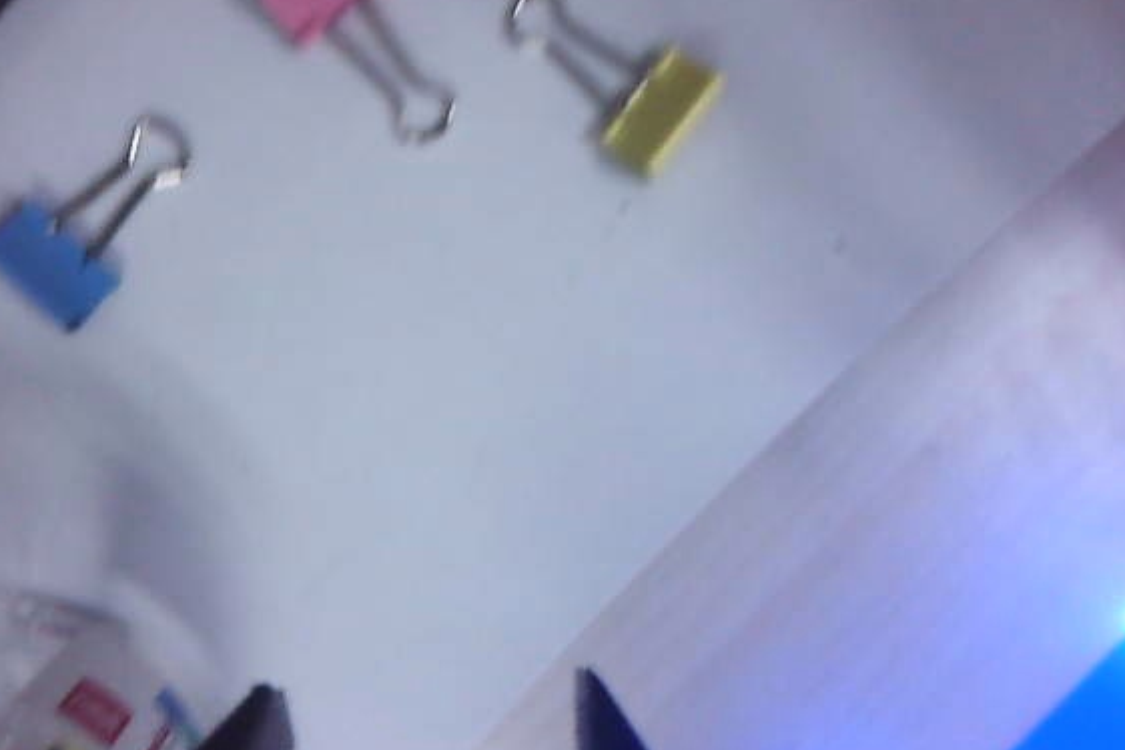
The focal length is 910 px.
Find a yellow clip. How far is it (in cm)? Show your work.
Location: (674, 93)
Opposite edges: (508, 21), (690, 130)
Span in the image = √((690 − 508)² + (130 − 21)²) = 212 px
True span ≈ 4.8 cm
Depth = focal length × true span ÷ span in the image = 910 × 4.8 ÷ 212 = 20.6 cm
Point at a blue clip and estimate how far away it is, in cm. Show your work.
Location: (59, 269)
Opposite edges: (23, 290), (179, 134)
Span in the image = √((179 − 23)² + (290 − 134)²) = 221 px
True span ≈ 4.8 cm
Depth = focal length × true span ÷ span in the image = 910 × 4.8 ÷ 221 = 19.8 cm
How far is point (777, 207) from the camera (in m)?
0.216
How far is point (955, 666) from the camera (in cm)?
29.6
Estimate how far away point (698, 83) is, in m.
0.202
